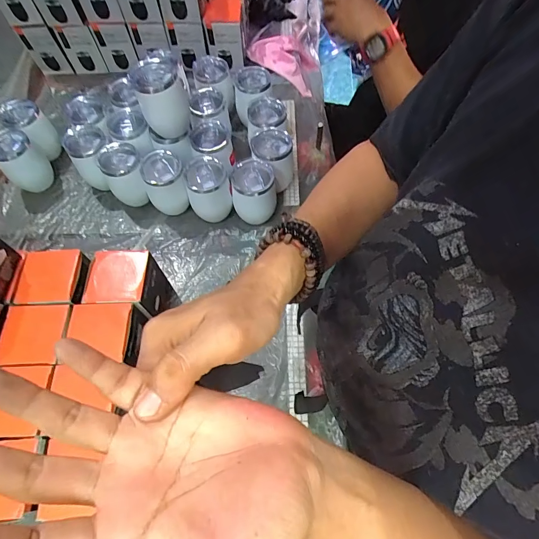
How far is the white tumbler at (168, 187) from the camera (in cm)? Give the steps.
Edge pixels: (156, 150), (176, 216)
Actual size ≈ 13.7 cm
Size in the image = √((176 - 156)² + (216 - 150)²) = 69 px
Focal length ≈ 360 px
Depth = focal length × actual size / size in the image = 360 × 13.7 / 69 = 71.5 cm
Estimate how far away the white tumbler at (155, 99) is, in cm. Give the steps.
Edge pixels: (148, 59), (178, 137)
Actual size ≈ 15.3 cm
Size in the image = √((178 - 148)² + (137 - 59)²) = 84 px
Depth = focal length × actual size / size in the image = 360 × 15.3 / 84 = 65.6 cm
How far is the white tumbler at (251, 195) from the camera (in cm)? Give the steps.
Edge pixels: (249, 158), (258, 225)
Actual size ≈ 13.2 cm
Size in the image = √((258 - 249)² + (225 - 158)²) = 68 px
Depth = focal length × actual size / size in the image = 360 × 13.2 / 68 = 69.9 cm
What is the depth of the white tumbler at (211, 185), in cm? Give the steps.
Edge pixels: (202, 155), (213, 223)
Actual size ≈ 13.4 cm
Size in the image = √((213 - 202)² + (223 - 155)²) = 69 px
Depth = focal length × actual size / size in the image = 360 × 13.4 / 69 = 69.9 cm
